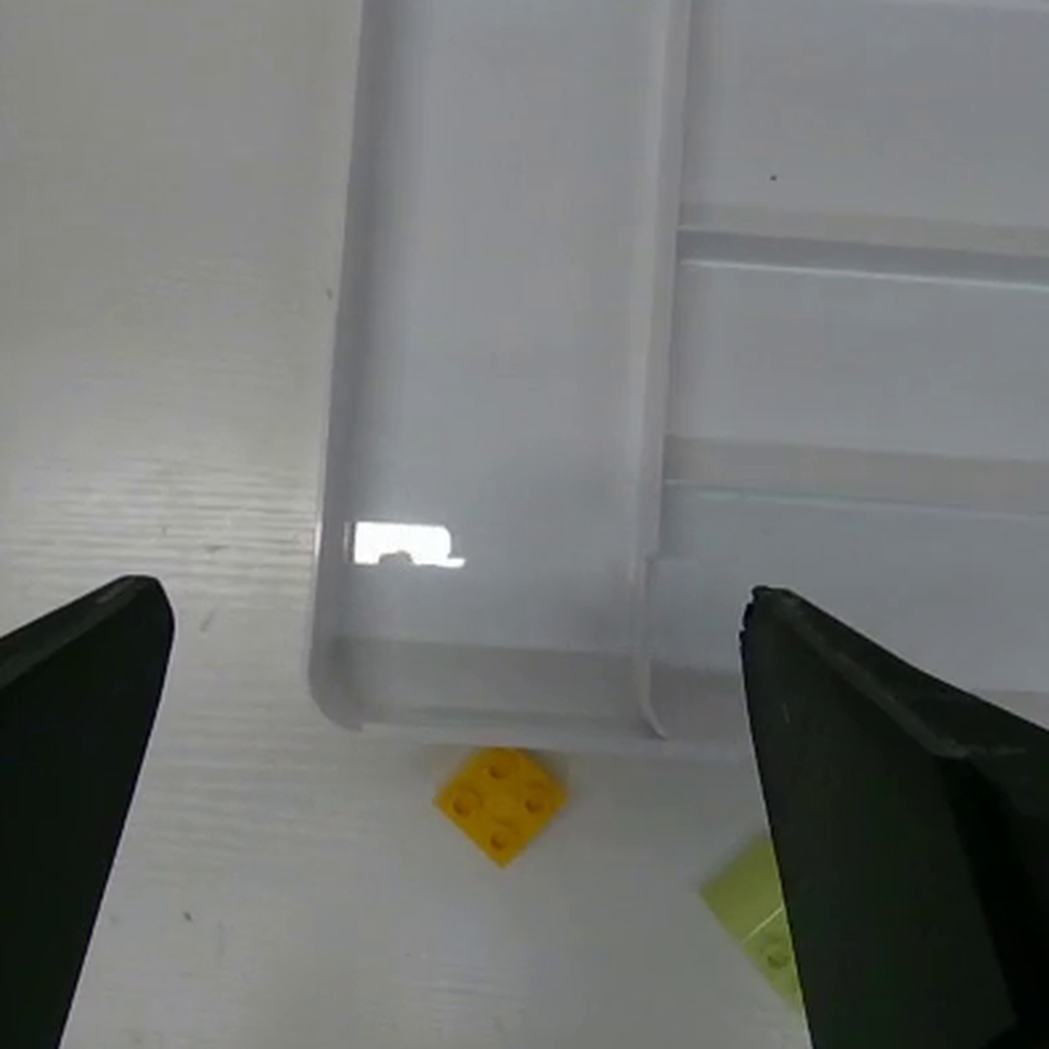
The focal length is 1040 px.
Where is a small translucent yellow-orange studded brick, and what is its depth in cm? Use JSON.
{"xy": [499, 798], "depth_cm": 33.3}
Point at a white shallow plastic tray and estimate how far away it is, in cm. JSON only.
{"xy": [870, 268], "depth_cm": 35.4}
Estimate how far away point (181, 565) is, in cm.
35.5
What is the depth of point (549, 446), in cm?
35.4
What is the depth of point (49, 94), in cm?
36.3
